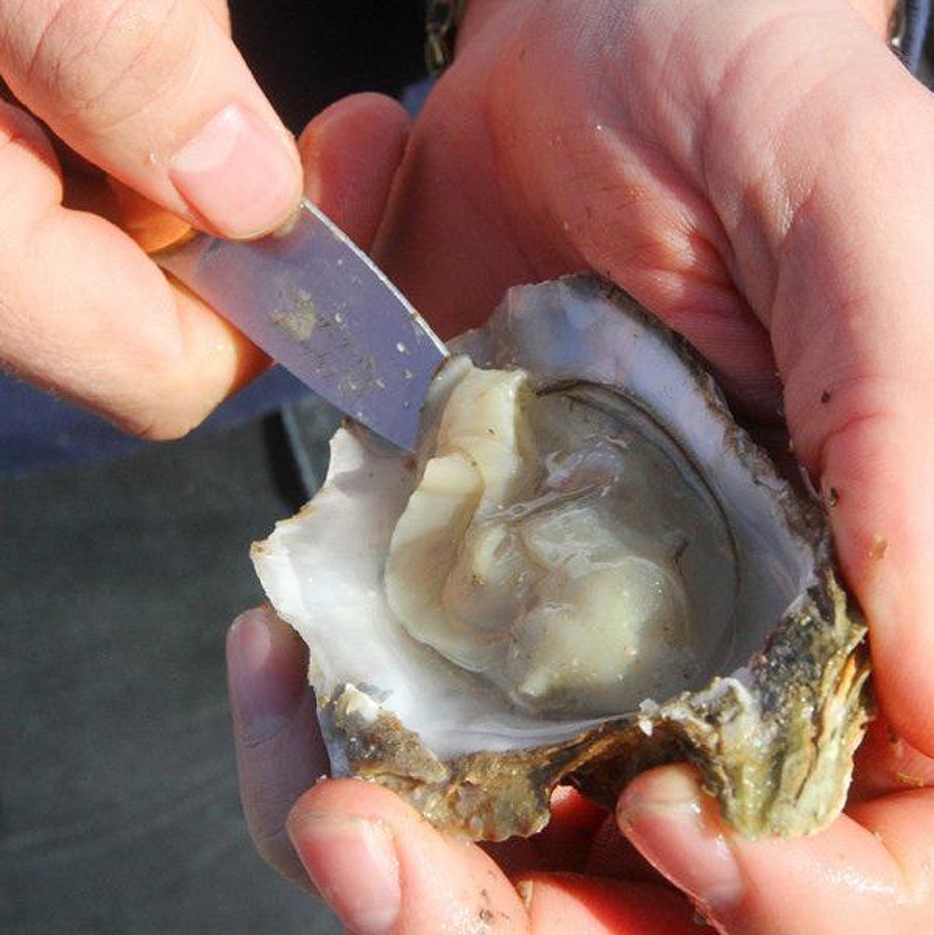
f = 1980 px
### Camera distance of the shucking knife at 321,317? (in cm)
Its depth is about 28.0 cm.

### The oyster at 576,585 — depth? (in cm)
That's 25.1 cm.

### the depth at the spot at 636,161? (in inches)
It's 10.4 in away.

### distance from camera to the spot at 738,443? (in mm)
Somewhere near 244 mm.

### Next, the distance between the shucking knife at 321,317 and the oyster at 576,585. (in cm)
5.8 cm

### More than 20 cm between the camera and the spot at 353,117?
yes

